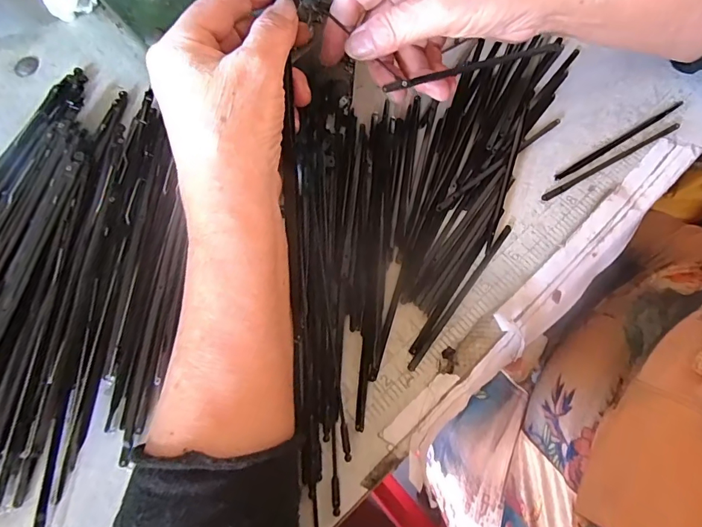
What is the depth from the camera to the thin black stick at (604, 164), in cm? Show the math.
Opposite edges: (542, 199), (679, 125)
True size across the line of sight ≈ 9.7 cm
Size in pixels = √((679 − 542)² + (199 − 125)²) = 156 px
Focal length ≈ 440 px
Distance = focal length × true size / size in pixels = 440 × 9.7 / 156 = 27.4 cm
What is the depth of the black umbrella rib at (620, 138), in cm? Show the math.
Opposite edges: (554, 179), (682, 103)
True size across the line of sight ≈ 9.4 cm
Size in pixels = √((682 − 554)² + (179 − 103)²) = 149 px
Distance = focal length × true size / size in pixels = 440 × 9.4 / 149 = 27.8 cm
